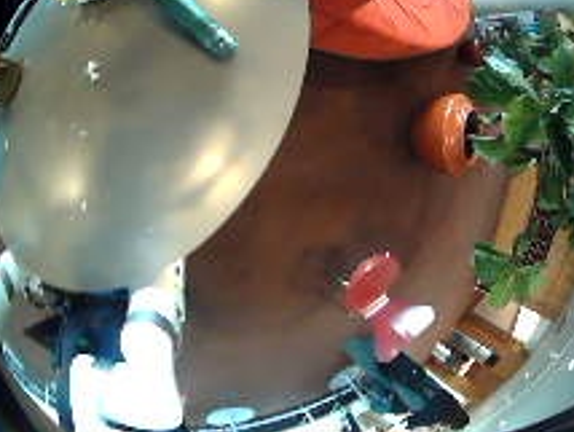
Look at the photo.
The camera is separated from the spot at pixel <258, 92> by 0.3 meters.
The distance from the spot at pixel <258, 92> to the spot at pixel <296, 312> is 1.6 meters.
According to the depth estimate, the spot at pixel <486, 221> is 2.8 meters from the camera.
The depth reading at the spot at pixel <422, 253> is 2.0 meters.
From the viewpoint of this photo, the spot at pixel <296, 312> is 1.6 meters away.
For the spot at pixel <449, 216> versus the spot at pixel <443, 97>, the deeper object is the spot at pixel <449, 216>.
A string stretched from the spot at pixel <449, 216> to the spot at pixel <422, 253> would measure 0.6 meters.
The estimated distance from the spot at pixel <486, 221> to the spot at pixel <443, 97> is 3.5 meters.
